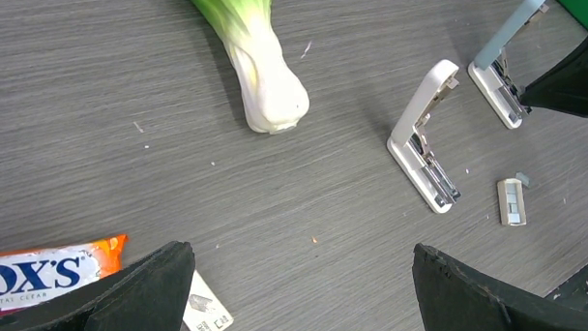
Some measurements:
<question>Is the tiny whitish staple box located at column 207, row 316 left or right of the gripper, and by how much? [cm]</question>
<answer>Left 7.8 centimetres.</answer>
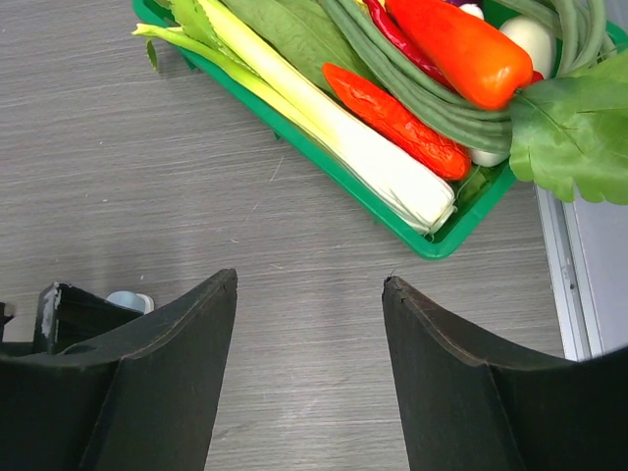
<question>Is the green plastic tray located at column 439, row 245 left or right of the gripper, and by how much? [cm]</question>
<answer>Right 9.4 centimetres.</answer>
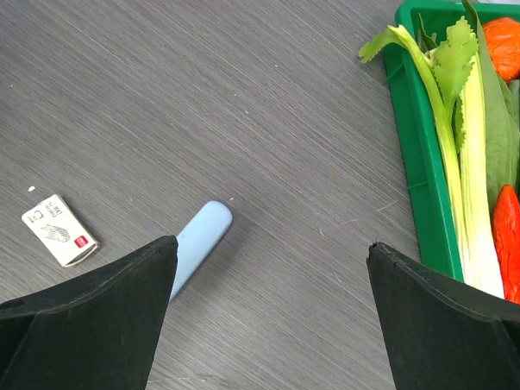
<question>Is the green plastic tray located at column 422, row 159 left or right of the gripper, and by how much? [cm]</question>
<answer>Right 14.6 centimetres.</answer>
